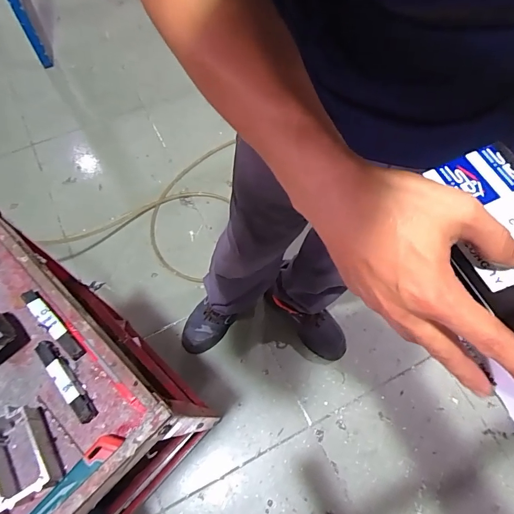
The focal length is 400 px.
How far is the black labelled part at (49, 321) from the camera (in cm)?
43.7
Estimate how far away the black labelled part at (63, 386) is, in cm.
41.3
